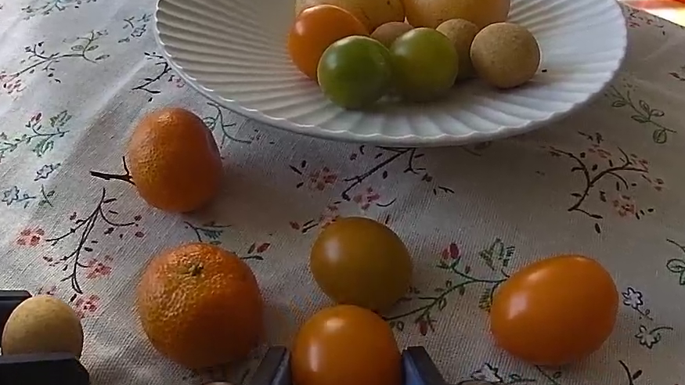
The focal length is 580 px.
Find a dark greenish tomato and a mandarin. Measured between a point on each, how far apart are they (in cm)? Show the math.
Dark greenish tomato: pixel (361, 264), depth ≈ 17.1 cm
Mandarin: pixel (200, 304), depth ≈ 15.6 cm
Offset across the image ≈ 4.5 cm
Depth offset = 17.1 - 15.6 = 1.5 cm
Distance = √(offset across the image² + depth offset²) = √(4.5² + 1.5²) = 4.7 cm
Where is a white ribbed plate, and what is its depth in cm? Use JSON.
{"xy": [226, 41], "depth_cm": 23.9}
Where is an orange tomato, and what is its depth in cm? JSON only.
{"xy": [345, 367], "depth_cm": 13.0}
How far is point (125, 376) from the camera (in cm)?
16.8
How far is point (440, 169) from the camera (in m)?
0.214
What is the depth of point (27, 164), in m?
0.227
